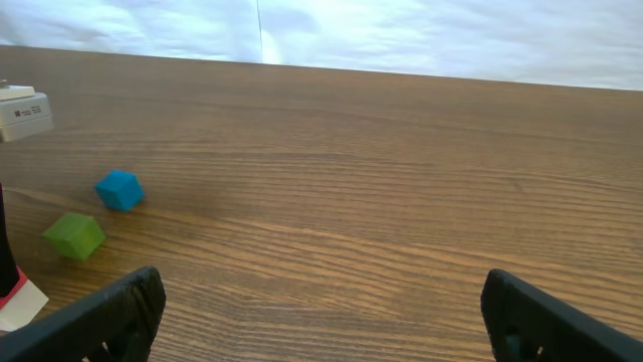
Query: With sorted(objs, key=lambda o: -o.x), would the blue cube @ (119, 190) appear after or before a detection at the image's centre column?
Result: after
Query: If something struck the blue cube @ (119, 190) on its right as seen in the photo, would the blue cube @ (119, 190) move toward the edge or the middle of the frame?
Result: the edge
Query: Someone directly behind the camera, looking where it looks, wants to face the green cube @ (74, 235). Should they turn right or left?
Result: left
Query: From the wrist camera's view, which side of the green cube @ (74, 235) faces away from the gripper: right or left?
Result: left
